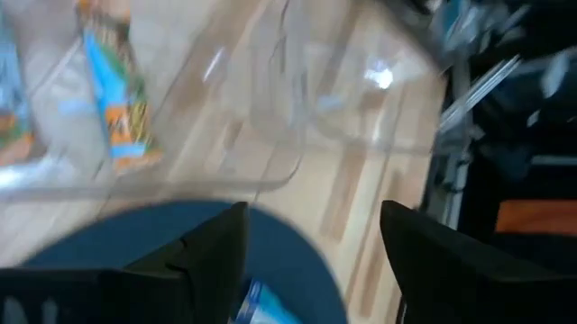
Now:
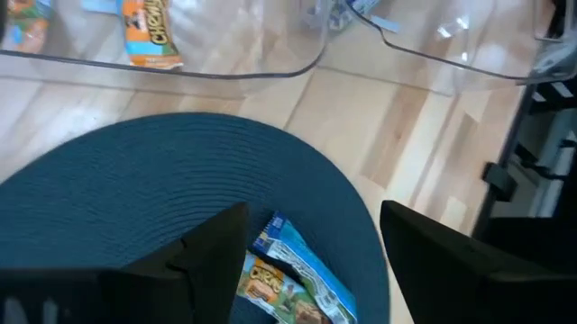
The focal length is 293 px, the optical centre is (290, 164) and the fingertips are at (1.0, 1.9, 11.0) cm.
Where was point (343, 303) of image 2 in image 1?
out of view
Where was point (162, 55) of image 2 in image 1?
[144, 153]
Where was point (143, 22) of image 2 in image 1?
[127, 126]
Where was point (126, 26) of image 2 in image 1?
[110, 133]
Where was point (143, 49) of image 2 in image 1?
[126, 151]
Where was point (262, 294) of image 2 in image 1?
out of view
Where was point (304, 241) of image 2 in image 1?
[279, 301]
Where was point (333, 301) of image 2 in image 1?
out of view
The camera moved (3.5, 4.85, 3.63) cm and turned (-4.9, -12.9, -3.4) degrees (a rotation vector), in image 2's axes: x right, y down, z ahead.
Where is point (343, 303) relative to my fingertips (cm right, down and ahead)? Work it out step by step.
Match in image 1: out of view, so can't triangulate
Depth by eye ~ 26.5 cm
Right of the camera ~ 4.7 cm
Down from the camera ~ 12.7 cm
From the fingertips = (right, down, depth) - fingertips = (4.7, 12.7, 26.5) - (1.0, 1.9, 11.0) = (3.7, 10.8, 15.5) cm
Between the fingers? no
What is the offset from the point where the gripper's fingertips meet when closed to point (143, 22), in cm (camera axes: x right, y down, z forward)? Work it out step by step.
Match in image 1: (127, 126)
Lens distortion: small
Corrected for the turn = (127, 126) rotated by (4.9, 12.9, 3.4) degrees = (206, 98)
Shift in y = 98 - 22 = 76 px
Pixels from centre = 98 - 164 = -66 px
Depth = (focal length * move down - pixels from centre * move ahead) / shift = (293 * 4.85 - (-66) * 3.63) / 76 = (1421.05 - (-239.58)) / 76 = 1660.63 / 76 = 21.9 cm
Right of the camera ~ -11.2 cm
Down from the camera ~ -10.7 cm
From the fingertips = (right, down, depth) - fingertips = (-11.2, -10.7, 21.9) - (1.0, 1.9, 11.0) = (-12.2, -12.6, 10.9) cm
Between the fingers? no
